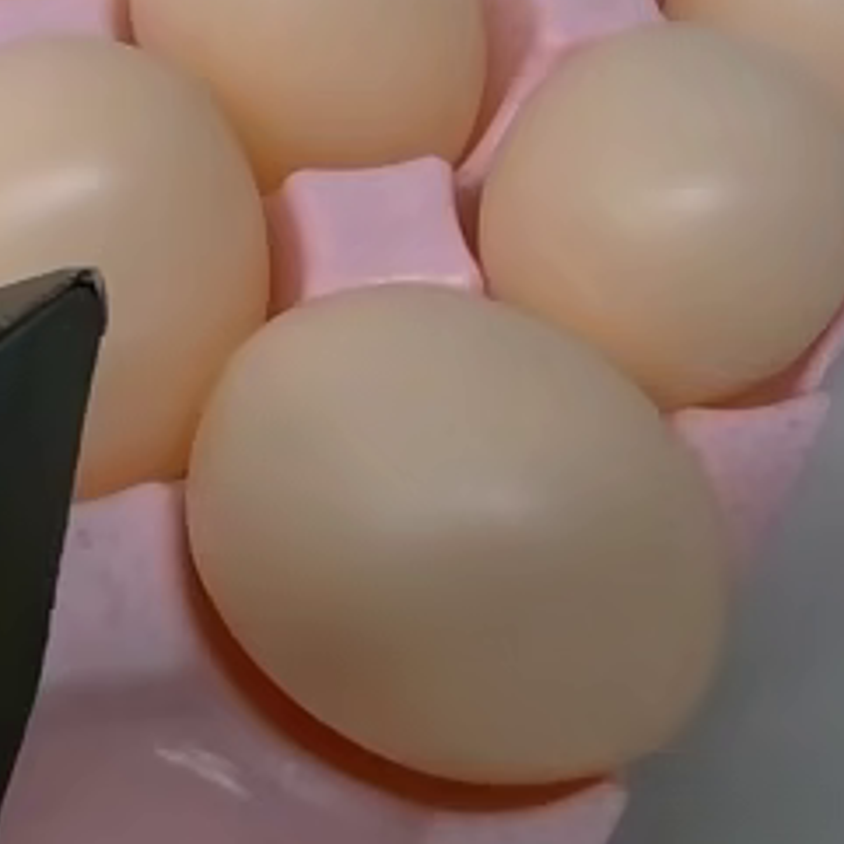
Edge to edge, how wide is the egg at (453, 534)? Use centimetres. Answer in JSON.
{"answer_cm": 4.7}
